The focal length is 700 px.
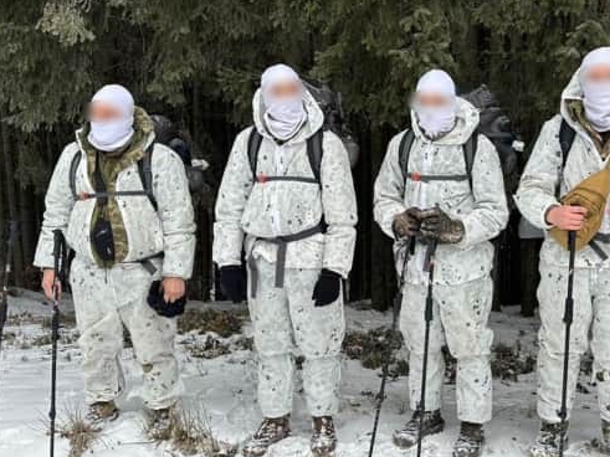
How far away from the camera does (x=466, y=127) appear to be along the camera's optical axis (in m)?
4.59

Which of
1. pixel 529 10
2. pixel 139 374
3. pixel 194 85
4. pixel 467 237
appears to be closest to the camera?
pixel 467 237

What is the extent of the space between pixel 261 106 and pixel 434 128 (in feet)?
3.85

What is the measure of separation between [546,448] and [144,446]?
2.81 m

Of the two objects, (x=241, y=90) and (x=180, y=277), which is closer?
(x=180, y=277)

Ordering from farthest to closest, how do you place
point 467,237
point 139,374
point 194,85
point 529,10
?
point 194,85 → point 139,374 → point 529,10 → point 467,237

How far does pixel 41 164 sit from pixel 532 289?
883 cm

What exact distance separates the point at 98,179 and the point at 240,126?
4274 mm

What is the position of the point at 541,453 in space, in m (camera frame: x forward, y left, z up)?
(4.58, -1.58, -1.51)

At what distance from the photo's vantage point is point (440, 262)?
15.1 ft

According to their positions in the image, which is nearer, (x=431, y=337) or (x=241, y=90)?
(x=431, y=337)

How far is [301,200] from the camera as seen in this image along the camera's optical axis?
185 inches

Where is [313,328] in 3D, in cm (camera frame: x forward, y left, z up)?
(474, -6, -68)

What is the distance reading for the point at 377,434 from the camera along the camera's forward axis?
5161mm

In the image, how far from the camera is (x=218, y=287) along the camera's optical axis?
48.5 ft

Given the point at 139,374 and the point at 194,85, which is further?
the point at 194,85

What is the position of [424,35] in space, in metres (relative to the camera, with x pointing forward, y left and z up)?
(5.39, -0.93, 1.50)

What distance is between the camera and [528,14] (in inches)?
229

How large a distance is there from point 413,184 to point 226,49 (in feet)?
12.4

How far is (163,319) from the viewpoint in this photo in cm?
518

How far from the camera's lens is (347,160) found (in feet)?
15.8

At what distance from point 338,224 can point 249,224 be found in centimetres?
61

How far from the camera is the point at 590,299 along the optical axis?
4389 mm
